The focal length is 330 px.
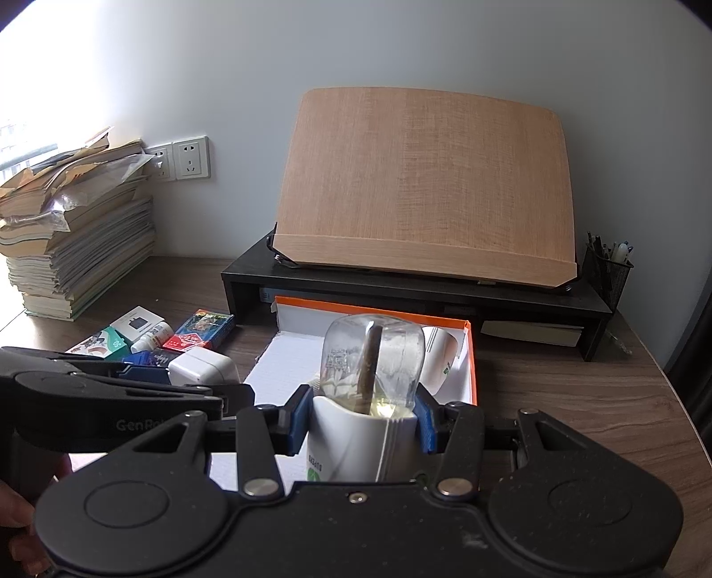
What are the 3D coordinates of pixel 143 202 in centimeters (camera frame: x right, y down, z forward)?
(-45.8, -23.0, 57.2)

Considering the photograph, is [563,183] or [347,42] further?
[347,42]

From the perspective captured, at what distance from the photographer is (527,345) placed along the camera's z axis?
1.278ft

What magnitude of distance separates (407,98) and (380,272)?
25.8 cm

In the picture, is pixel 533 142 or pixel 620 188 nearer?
pixel 533 142

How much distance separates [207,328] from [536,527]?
410 millimetres

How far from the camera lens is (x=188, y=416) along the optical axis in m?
0.084

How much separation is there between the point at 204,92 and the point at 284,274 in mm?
420

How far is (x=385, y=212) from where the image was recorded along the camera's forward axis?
39.4 centimetres

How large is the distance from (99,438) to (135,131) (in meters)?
0.731

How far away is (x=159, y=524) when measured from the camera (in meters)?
0.040

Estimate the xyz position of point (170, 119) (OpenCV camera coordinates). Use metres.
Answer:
(-0.372, -0.381, 0.501)

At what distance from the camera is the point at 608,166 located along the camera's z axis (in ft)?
1.339

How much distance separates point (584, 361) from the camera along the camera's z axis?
0.359 m

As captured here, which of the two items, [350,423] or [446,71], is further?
[446,71]

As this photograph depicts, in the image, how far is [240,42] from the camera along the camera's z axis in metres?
0.412

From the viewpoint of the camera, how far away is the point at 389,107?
39.9cm

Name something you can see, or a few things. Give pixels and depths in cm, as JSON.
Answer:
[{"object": "counter", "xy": [556, 400], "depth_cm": 30.8}, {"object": "white vaporizer", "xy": [363, 438], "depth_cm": 10.3}]
